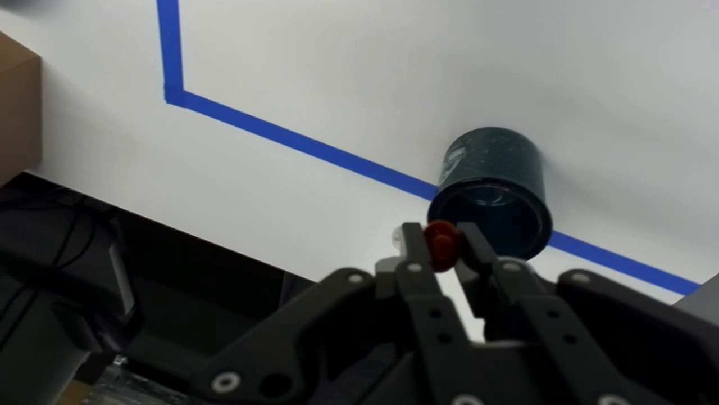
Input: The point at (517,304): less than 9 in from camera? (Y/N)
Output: Y
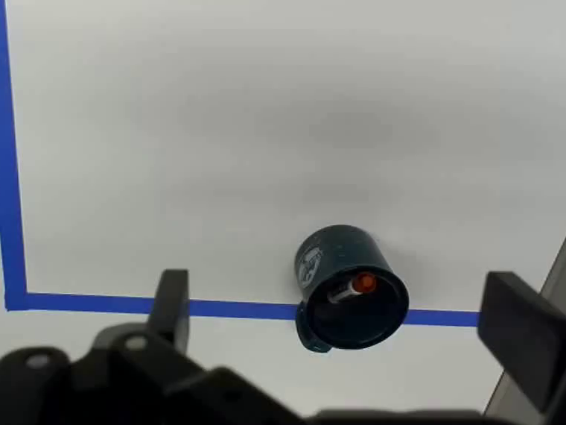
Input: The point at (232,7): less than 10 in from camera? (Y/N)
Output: N
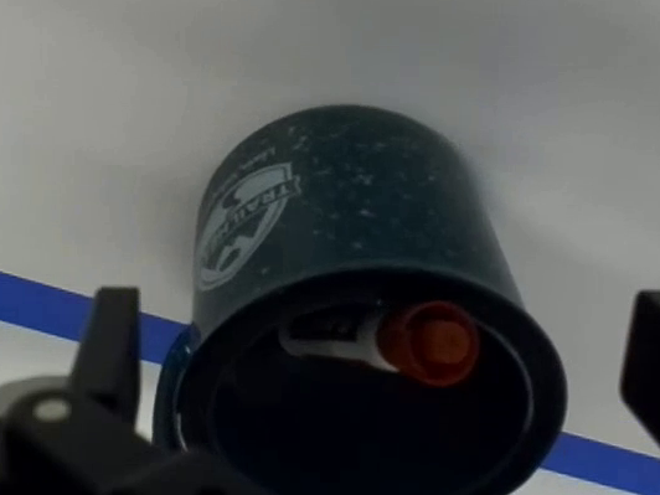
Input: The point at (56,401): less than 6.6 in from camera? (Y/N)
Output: Y
